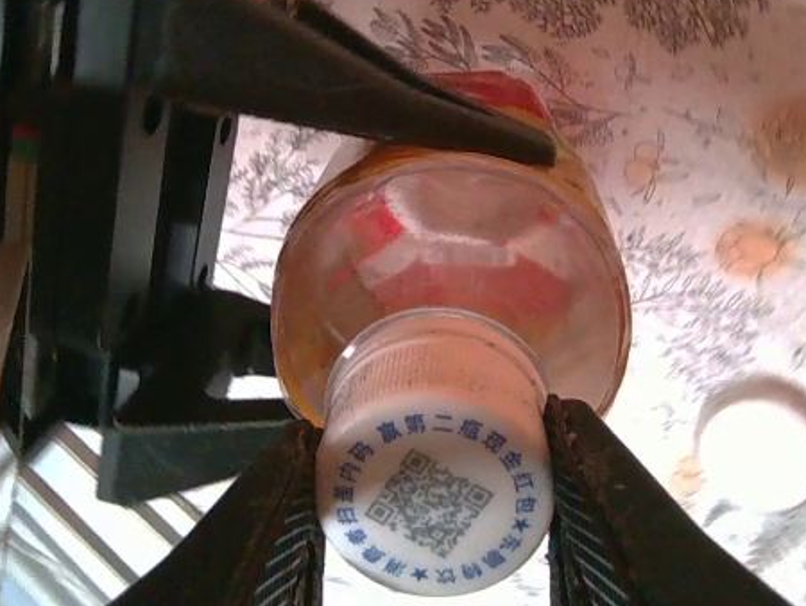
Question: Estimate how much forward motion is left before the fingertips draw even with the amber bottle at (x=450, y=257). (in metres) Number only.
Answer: 0.034

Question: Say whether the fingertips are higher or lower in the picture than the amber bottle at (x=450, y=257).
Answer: lower

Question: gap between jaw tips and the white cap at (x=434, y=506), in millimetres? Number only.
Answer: 23

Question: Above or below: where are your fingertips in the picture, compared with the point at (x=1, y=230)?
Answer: below

